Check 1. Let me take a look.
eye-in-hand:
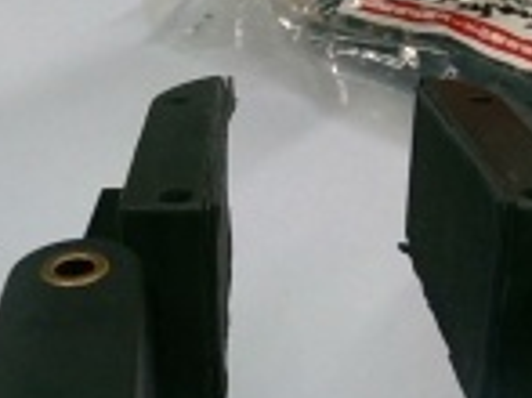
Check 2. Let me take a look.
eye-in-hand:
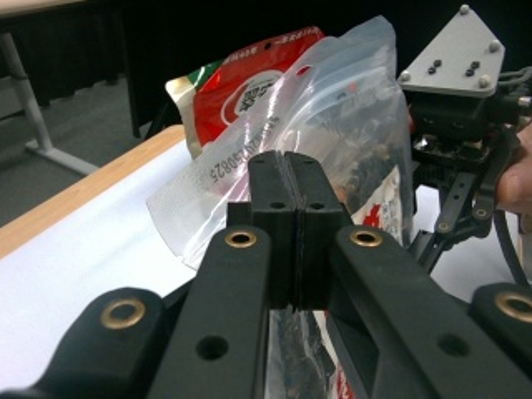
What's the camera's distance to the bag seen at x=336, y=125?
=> 6.0 inches.
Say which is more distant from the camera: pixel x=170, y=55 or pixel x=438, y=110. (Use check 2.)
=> Pixel x=170, y=55.
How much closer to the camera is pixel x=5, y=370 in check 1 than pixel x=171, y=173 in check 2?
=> 18.6 inches.
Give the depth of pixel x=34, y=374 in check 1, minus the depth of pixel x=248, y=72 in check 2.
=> -11.5 inches.
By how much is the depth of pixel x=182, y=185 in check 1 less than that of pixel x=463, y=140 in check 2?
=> 6.3 inches.
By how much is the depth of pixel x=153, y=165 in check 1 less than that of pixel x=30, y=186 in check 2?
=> 58.3 inches.
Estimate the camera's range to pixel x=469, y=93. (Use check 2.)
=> 8.5 inches.
